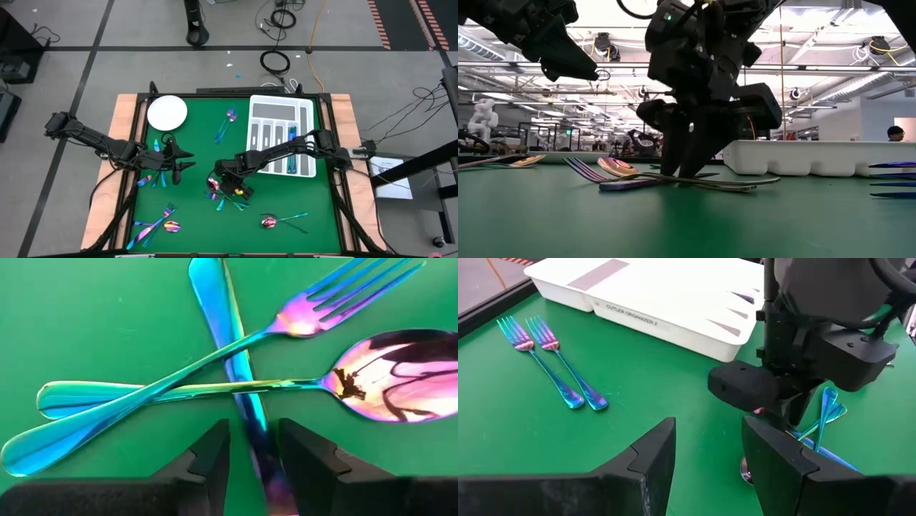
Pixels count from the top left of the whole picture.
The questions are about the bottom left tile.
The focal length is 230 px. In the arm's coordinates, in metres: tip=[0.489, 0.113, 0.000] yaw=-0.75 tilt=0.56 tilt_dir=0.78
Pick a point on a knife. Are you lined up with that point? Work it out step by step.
Knife: at (233, 366)
Going straight down, the gripper lands at: (253, 427)
Error right in the picture ≈ -0.010 m
Error up in the picture ≈ 0.028 m
Picture right, in the arm's axes = (cos(yaw), sin(yaw)) = (cos(-0.75), sin(-0.75)) = (0.732, -0.682)
Picture up, in the arm's axes = (-sin(yaw), cos(yaw)) = (0.682, 0.732)
Move = error right × picture right + error up × picture up = -0.010 × (0.732, -0.682) + 0.028 × (0.682, 0.732) = (0.012, 0.027) m
Goal = tip + move = (0.489, 0.113) + (0.012, 0.027) = (0.501, 0.140) m
Length of the move = √(0.012² + 0.027²) = 0.030 m
Lined up (within 0.02 m)? 0.030 ≥ 0.02, so no
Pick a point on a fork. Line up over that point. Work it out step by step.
Fork: at (215, 355)
Going straight down, the gripper lands at: (253, 427)
Error right in the picture ≈ -0.017 m
Error up in the picture ≈ 0.032 m
Picture right, in the arm's axes = (cos(yaw), sin(yaw)) = (cos(-0.75), sin(-0.75)) = (0.732, -0.682)
Picture up, in the arm's axes = (-sin(yaw), cos(yaw)) = (0.682, 0.732)
Move = error right × picture right + error up × picture up = -0.017 × (0.732, -0.682) + 0.032 × (0.682, 0.732) = (0.009, 0.035) m
Goal = tip + move = (0.489, 0.113) + (0.009, 0.035) = (0.498, 0.148) m
Length of the move = √(0.009² + 0.035²) = 0.036 m
Already lined up (within 0.02 m)? 0.036 ≥ 0.02, so no
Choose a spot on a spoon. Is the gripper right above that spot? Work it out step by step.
Spoon: at (401, 373)
Going straight down, the gripper lands at: (253, 427)
Error right in the picture ≈ 0.065 m
Error up in the picture ≈ 0.023 m
Picture right, in the arm's axes = (cos(yaw), sin(yaw)) = (cos(-0.75), sin(-0.75)) = (0.732, -0.682)
Picture up, in the arm's axes = (-sin(yaw), cos(yaw)) = (0.682, 0.732)
Move = error right × picture right + error up × picture up = 0.065 × (0.732, -0.682) + 0.023 × (0.682, 0.732) = (0.063, -0.027) m
Goal = tip + move = (0.489, 0.113) + (0.063, -0.027) = (0.552, 0.086) m
Length of the move = √(0.063² + (-0.027)²) = 0.069 m
Lined up (within 0.02 m)? 0.069 ≥ 0.02, so no
